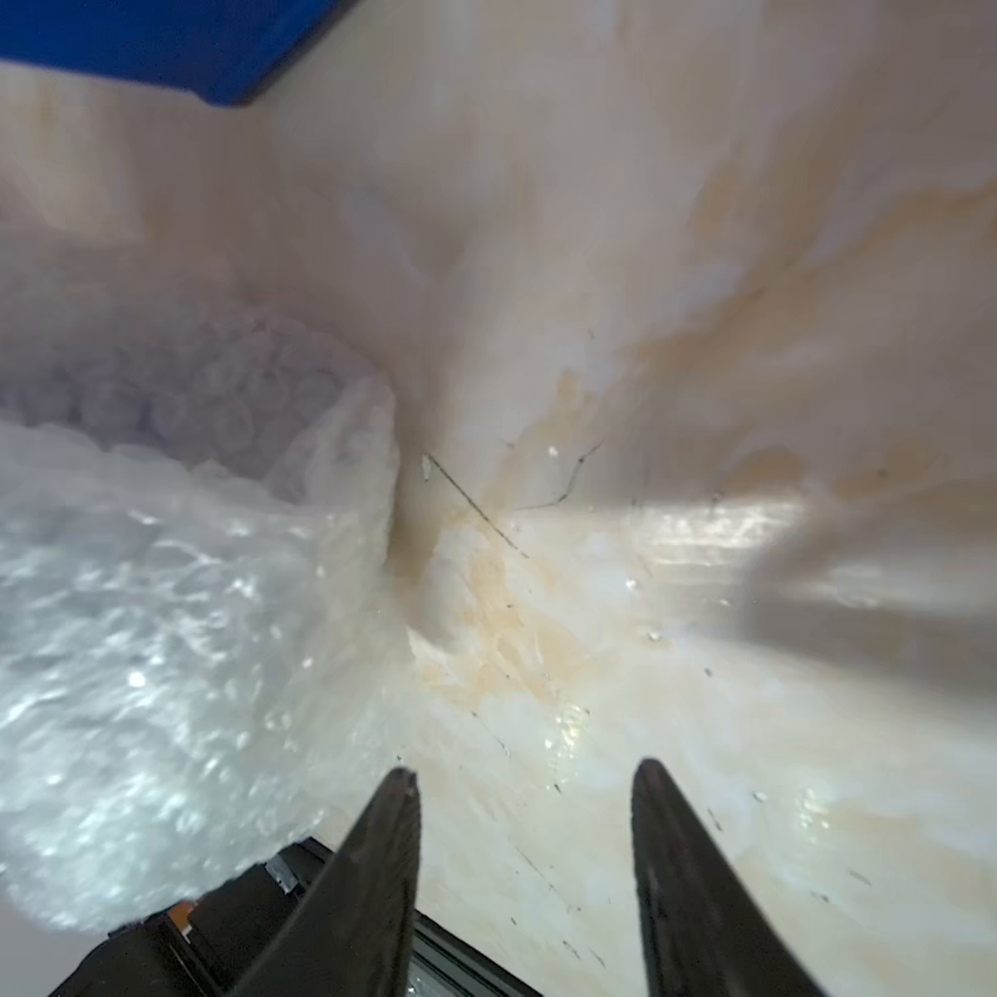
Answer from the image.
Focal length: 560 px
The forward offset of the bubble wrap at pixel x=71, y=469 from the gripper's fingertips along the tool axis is 1.5 cm.
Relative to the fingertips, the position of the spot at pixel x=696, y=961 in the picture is lower.
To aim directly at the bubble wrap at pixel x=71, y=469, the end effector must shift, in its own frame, up.
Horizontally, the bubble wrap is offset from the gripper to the left.
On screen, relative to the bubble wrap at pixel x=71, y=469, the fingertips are lower.
